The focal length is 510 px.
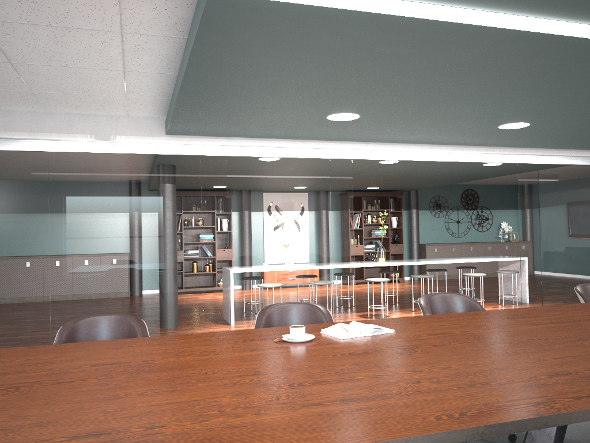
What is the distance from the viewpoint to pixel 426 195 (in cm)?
1205

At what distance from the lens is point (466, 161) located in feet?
18.1

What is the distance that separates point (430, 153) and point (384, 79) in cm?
259

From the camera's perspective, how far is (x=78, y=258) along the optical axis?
14.3 feet

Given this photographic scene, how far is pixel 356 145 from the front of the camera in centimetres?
505

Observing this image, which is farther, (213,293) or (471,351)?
(213,293)

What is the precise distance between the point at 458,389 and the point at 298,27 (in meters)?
1.57

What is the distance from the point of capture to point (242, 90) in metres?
3.14

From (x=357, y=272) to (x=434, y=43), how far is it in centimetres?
913

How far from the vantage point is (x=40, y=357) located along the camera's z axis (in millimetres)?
1932

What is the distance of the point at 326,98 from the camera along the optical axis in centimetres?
336

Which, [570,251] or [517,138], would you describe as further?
[570,251]

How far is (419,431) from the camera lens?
1.15 metres

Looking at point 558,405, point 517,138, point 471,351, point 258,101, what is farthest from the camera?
point 517,138

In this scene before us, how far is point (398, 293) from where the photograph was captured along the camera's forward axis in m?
9.34

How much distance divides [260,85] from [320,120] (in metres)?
1.08

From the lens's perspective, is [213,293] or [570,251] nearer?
[213,293]

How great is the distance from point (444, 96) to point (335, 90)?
2.47 feet

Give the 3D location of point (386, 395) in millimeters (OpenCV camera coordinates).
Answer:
(251, 477, 1404)

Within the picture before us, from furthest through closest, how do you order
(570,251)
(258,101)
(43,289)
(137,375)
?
(570,251), (43,289), (258,101), (137,375)

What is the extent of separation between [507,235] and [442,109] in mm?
9992

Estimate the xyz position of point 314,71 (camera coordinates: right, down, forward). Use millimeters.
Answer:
(108, -818, 2784)

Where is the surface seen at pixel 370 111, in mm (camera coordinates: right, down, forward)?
(558, -808, 3761)
